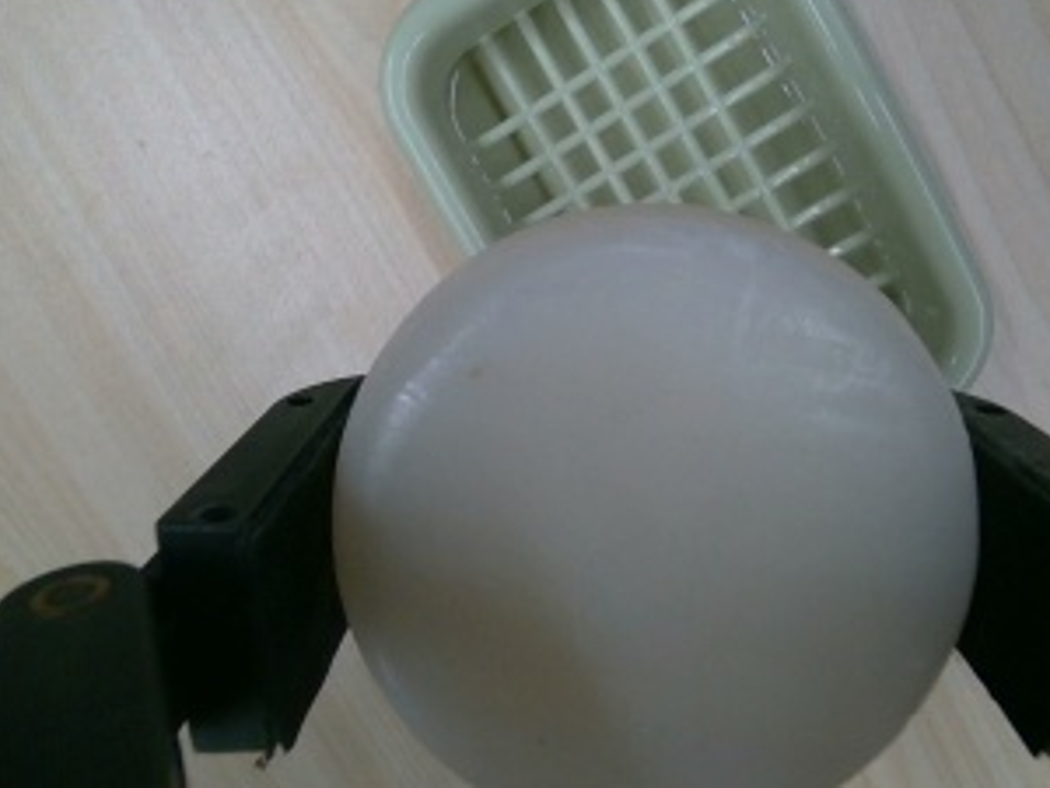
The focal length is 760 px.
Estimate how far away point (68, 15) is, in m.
0.179
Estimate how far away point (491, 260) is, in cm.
7.4
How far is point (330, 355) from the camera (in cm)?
19.0
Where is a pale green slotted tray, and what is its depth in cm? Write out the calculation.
Pixel: (516, 54)
Opposite edges: (395, 32), (934, 183)
Span in pixels = √((934 − 395)² + (183 − 32)²) = 560 px
Physical span ≈ 10.8 cm
Depth = focal length × physical span ÷ span in pixels = 760 × 10.8 ÷ 560 = 14.7 cm
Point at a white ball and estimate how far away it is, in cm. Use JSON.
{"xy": [649, 495], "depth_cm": 7.2}
